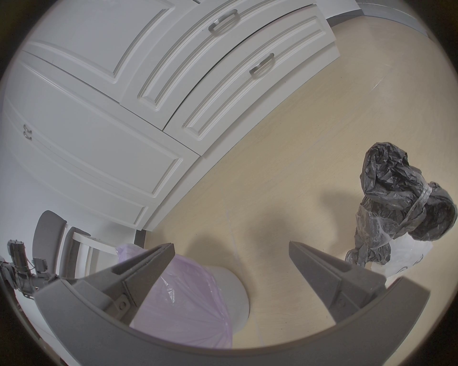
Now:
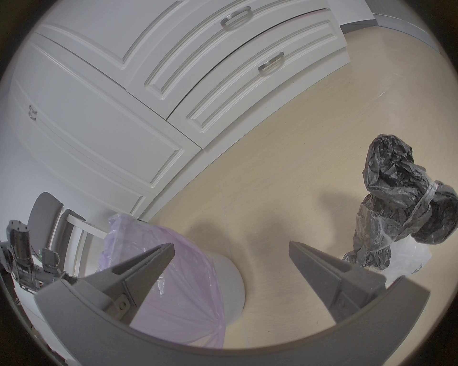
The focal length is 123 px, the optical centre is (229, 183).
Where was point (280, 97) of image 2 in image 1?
[273, 98]
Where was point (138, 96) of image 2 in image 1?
[132, 108]
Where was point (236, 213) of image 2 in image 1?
[240, 218]
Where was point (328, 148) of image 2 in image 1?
[324, 147]
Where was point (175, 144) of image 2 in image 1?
[173, 153]
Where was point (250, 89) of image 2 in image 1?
[243, 93]
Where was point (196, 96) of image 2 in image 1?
[190, 105]
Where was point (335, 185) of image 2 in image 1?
[334, 184]
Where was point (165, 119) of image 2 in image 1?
[161, 130]
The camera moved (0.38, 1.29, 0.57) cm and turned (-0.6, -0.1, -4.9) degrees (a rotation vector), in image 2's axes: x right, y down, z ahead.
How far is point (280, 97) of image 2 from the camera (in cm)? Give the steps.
In image 1: (273, 98)
Lens distortion: too large to triangulate
Depth by eye ≈ 38.5 cm
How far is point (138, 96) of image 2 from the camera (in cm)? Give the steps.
In image 1: (132, 108)
Lens distortion: too large to triangulate
Depth by eye ≈ 29.6 cm
